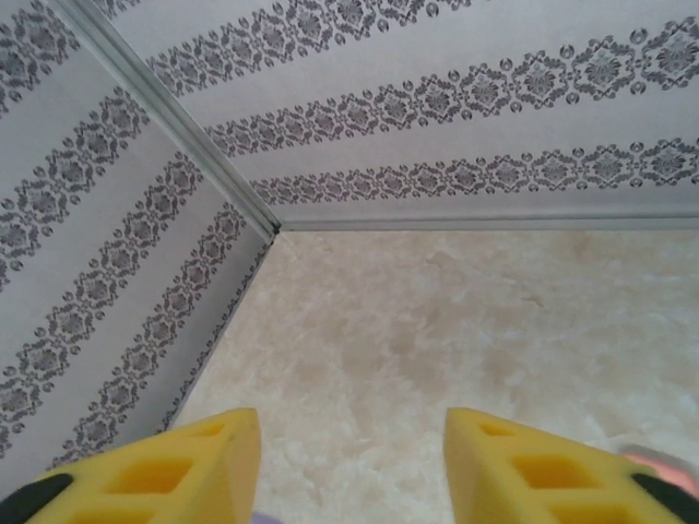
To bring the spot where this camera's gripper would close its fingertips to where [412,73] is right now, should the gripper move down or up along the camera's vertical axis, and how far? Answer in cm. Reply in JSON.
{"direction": "up", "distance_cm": 26.9}

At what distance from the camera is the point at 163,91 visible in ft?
2.314

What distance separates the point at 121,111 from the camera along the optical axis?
0.677m

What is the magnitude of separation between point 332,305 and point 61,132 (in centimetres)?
47.0

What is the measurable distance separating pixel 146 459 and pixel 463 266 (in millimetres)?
583

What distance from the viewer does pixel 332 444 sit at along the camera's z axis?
54.9 cm

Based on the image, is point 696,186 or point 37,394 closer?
point 696,186

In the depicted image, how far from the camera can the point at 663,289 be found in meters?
0.475

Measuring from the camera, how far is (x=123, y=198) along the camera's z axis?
688 mm

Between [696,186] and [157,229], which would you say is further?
[157,229]

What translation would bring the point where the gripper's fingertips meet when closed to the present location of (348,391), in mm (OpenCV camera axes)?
(-2, 135, 492)

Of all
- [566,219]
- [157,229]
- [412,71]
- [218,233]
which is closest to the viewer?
[412,71]

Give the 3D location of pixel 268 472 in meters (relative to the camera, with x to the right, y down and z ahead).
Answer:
(-0.109, 0.274, 0.569)

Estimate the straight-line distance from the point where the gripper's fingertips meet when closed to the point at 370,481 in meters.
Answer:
0.460

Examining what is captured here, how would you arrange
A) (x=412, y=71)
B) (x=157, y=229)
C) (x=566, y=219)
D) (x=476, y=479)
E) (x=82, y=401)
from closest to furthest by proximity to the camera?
(x=476, y=479) < (x=412, y=71) < (x=566, y=219) < (x=82, y=401) < (x=157, y=229)

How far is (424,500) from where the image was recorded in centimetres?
46.1

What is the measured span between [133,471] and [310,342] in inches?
23.83

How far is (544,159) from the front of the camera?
54.5cm

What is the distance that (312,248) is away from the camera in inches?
31.62

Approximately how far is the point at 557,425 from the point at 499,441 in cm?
43.9

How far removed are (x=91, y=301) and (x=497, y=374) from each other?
1.954 ft

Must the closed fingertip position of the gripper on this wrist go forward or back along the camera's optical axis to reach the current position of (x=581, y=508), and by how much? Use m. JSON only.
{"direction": "back", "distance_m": 0.036}

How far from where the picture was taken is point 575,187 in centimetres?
56.2

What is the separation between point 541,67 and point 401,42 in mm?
155

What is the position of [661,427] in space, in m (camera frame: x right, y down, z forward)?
(0.296, 0.153, 0.403)

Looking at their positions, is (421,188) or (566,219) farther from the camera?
(421,188)

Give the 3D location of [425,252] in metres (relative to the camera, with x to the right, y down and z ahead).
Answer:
(0.118, -0.022, 0.670)
